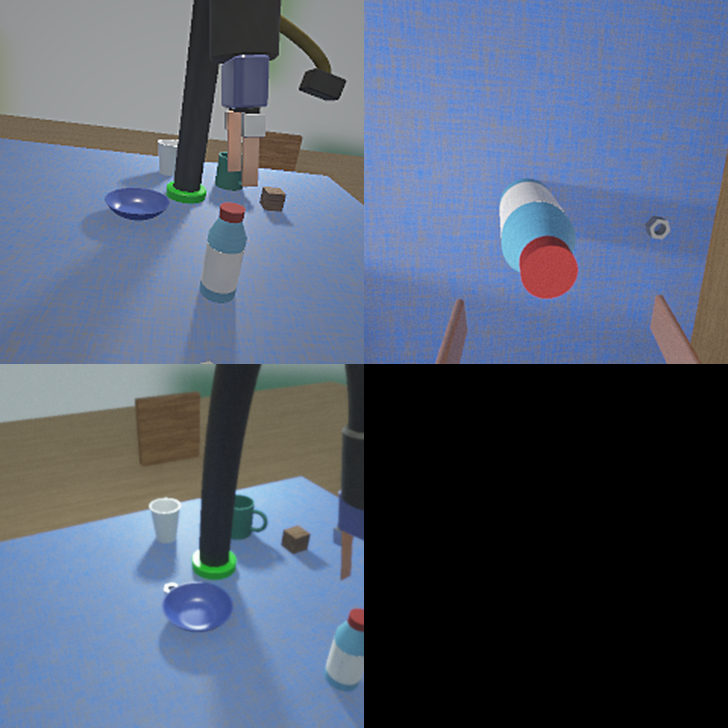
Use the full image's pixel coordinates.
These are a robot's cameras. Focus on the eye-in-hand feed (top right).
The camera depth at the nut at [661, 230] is 29.3 centimeters.
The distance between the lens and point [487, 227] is 26.7 centimeters.
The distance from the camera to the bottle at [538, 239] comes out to 15.8 centimeters.
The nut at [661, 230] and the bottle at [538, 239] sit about 18.1 centimeters from each other.
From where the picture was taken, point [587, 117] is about 26.0 centimeters away.
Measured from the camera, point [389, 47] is 22.3 centimeters away.
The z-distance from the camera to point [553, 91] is 25.0 centimeters.
